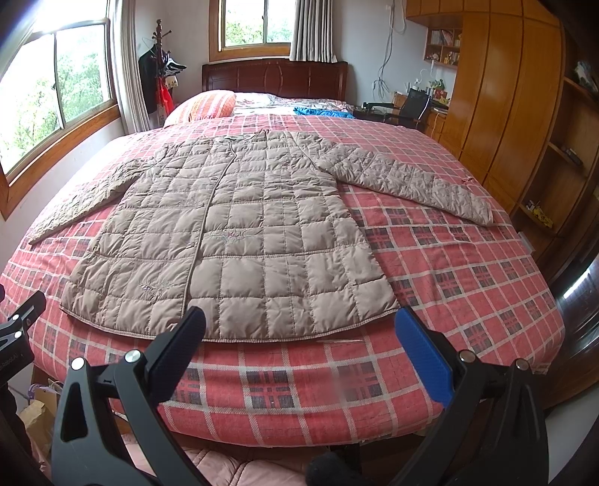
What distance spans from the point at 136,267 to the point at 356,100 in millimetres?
2970

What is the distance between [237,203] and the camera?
364 mm

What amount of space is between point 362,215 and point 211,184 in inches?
11.15

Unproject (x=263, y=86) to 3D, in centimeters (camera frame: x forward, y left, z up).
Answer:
(221.0, 41.5, 187.8)

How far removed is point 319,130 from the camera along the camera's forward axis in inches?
26.52

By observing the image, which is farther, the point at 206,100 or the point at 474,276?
the point at 206,100

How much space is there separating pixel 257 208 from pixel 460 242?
0.372 m

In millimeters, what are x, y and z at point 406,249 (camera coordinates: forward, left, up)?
(341, -172, -4)

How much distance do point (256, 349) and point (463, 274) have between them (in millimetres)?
336

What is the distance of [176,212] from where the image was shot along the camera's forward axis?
0.343 meters

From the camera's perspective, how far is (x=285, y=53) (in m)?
1.967

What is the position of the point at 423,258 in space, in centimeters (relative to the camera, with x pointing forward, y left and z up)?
(32.9, -19.8, -1.9)

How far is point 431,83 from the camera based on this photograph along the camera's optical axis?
79.89 inches

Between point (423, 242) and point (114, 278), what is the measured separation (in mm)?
484

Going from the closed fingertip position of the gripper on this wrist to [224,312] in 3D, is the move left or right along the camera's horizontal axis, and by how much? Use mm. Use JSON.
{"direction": "left", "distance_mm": 81}

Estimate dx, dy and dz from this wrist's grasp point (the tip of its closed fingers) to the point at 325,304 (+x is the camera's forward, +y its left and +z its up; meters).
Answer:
(0.126, -0.029, -0.029)

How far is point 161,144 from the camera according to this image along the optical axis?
619mm

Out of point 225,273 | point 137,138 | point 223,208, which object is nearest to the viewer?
point 225,273

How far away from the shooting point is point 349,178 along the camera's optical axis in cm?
44.4

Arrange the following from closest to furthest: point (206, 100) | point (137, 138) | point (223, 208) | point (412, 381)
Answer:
point (412, 381)
point (223, 208)
point (137, 138)
point (206, 100)

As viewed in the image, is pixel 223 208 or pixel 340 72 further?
pixel 340 72

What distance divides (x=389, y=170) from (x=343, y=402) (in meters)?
0.472

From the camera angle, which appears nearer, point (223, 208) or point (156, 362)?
point (156, 362)

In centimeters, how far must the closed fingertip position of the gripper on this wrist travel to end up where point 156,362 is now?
8.4

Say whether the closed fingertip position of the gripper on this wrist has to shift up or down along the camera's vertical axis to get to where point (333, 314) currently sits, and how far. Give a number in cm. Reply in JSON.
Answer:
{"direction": "down", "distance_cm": 3.9}

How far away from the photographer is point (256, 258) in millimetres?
290

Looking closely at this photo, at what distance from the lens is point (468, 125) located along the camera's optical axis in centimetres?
127.3
